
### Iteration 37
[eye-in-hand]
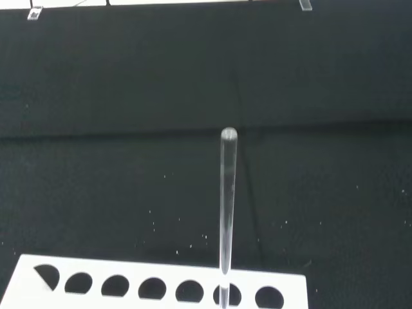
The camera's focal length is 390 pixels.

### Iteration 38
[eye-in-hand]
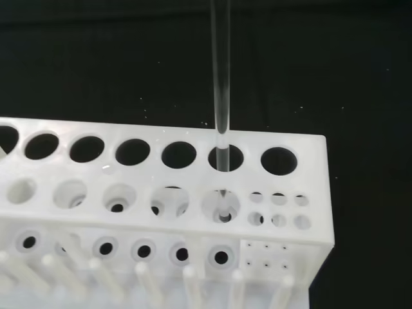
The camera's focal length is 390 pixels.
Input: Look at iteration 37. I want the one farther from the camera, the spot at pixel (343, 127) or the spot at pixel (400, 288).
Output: the spot at pixel (343, 127)

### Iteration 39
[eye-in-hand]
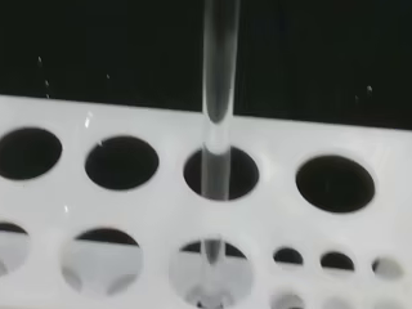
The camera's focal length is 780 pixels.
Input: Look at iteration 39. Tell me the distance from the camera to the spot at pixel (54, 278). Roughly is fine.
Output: 20 cm

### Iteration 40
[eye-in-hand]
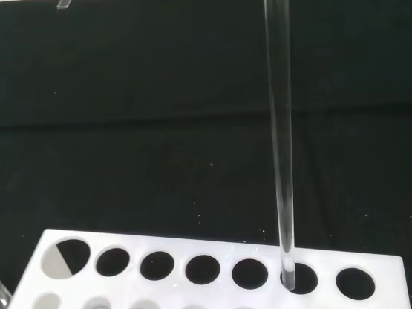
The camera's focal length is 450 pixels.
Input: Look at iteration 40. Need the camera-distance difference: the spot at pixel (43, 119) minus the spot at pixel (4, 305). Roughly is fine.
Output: 21 cm
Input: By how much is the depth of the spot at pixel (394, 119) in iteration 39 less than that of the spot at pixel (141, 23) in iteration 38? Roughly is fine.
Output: 9 cm
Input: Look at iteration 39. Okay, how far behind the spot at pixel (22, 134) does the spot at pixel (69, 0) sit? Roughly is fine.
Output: 16 cm
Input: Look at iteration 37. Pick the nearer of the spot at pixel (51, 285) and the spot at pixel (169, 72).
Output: the spot at pixel (51, 285)
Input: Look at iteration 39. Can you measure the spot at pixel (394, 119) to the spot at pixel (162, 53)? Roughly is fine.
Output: 11 cm
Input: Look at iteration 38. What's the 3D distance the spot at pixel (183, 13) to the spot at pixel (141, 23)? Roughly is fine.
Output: 5 cm
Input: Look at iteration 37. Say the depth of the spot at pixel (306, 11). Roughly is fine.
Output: 72 cm
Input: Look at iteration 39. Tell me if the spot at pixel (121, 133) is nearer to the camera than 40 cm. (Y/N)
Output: Y
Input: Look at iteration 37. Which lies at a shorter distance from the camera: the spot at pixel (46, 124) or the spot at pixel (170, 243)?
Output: the spot at pixel (170, 243)
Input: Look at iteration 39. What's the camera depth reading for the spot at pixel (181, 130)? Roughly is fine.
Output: 23 cm
